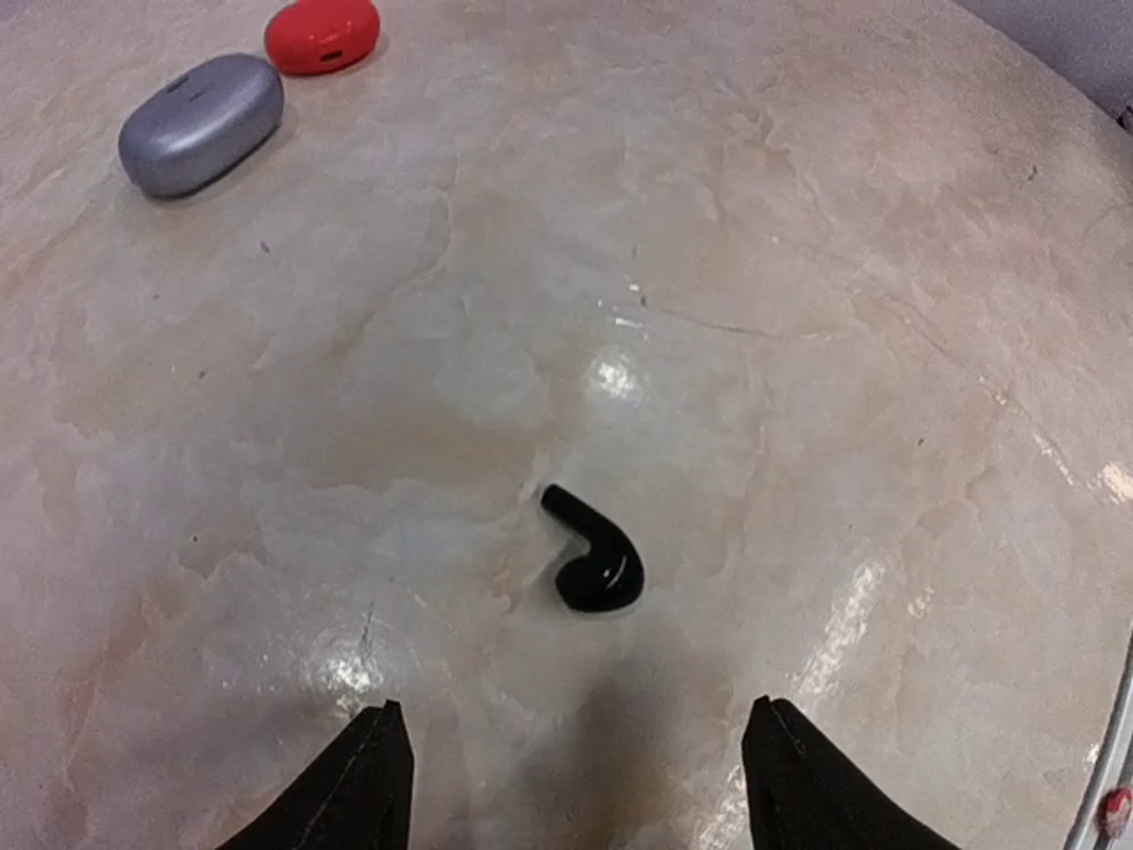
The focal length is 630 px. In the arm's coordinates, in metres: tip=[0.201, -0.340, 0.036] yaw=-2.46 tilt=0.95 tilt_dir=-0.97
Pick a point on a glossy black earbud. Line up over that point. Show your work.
Glossy black earbud: at (604, 579)
Where the gripper would land: (561, 735)
Error right in the picture: about 0.008 m
Error up in the picture: about 0.032 m
Picture right, in the arm's axes = (cos(yaw), sin(yaw)) = (cos(-2.46), sin(-2.46)) = (-0.777, -0.630)
Picture up, in the arm's axes = (-sin(yaw), cos(yaw)) = (0.630, -0.777)
Move = error right * picture right + error up * picture up = 0.008 * (-0.777, -0.630) + 0.032 * (0.630, -0.777) = (0.014, -0.030) m
Target = tip + move = (0.201, -0.340) + (0.014, -0.030) = (0.215, -0.370) m
Length of the move = sqrt(0.014^2 + (-0.030)^2) = 0.033 m
Lined up before the move (within 0.02 m)? 0.033 >= 0.02, so no
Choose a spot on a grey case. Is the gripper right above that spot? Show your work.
Grey case: at (222, 107)
Where the gripper would land: (561, 735)
Error right in the picture: about -0.112 m
Error up in the picture: about 0.171 m
Picture right, in the arm's axes = (cos(yaw), sin(yaw)) = (cos(-2.46), sin(-2.46)) = (-0.777, -0.630)
Picture up, in the arm's axes = (-sin(yaw), cos(yaw)) = (0.630, -0.777)
Move = error right * picture right + error up * picture up = -0.112 * (-0.777, -0.630) + 0.171 * (0.630, -0.777) = (0.195, -0.062) m
Target = tip + move = (0.201, -0.340) + (0.195, -0.062) = (0.396, -0.402) m
Length of the move = sqrt(0.195^2 + (-0.062)^2) = 0.205 m
Lined up (within 0.02 m)? 0.205 >= 0.02, so no
